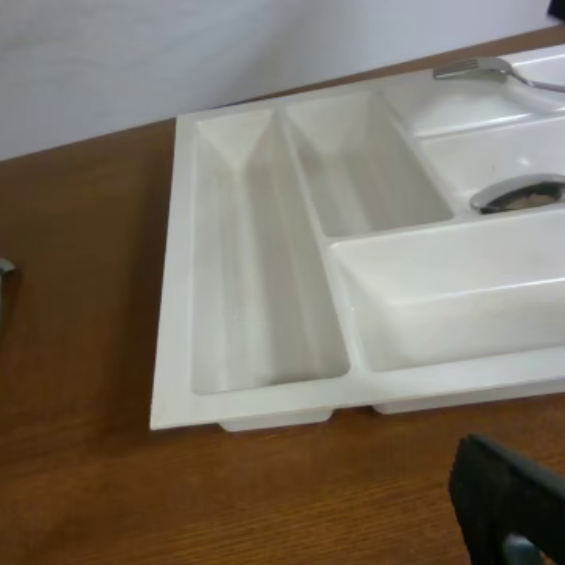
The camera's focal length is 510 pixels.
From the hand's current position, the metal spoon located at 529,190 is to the right.
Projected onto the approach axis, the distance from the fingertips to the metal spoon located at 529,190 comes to 28.3 cm.
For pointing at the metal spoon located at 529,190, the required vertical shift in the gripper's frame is down.
